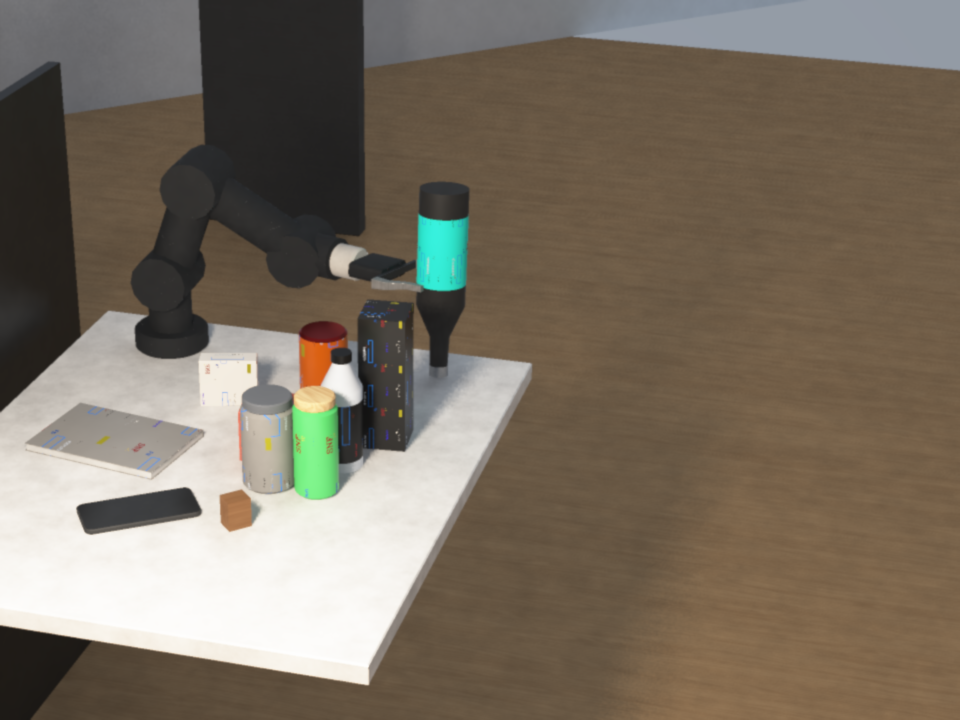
In this image, the surface at 75,337 is behind the book @ 115,440 by roughly 0.47 meters.
Judging by eye, the surface at 598,581 is 3.77 meters from the camera.
The box @ 226,377 appears at a camera distance of 2.97 meters.
The distance of the book @ 115,440 from the bottle @ 347,409 is about 0.36 meters.
